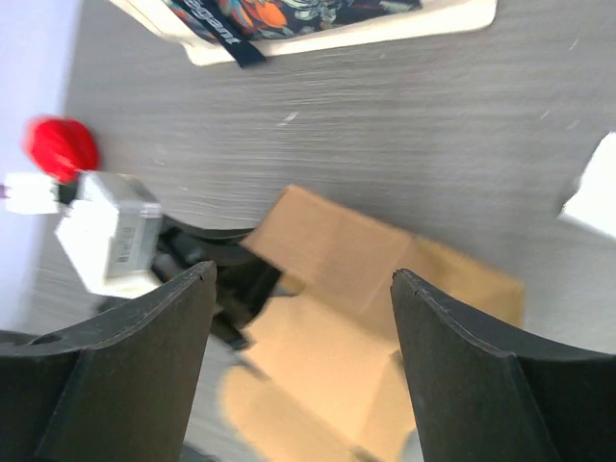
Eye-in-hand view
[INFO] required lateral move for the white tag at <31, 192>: Left
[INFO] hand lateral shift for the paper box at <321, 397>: Right by 0.6 inches
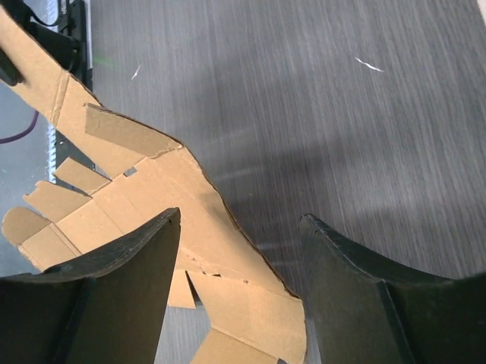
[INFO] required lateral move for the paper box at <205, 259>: Left
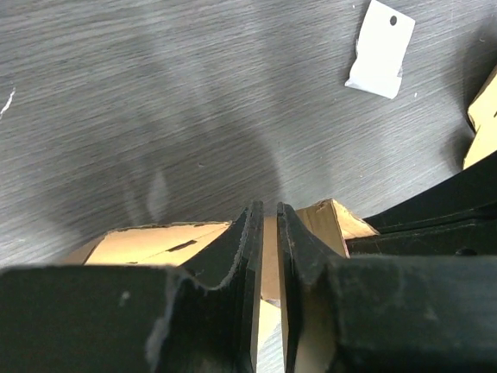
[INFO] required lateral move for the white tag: Right
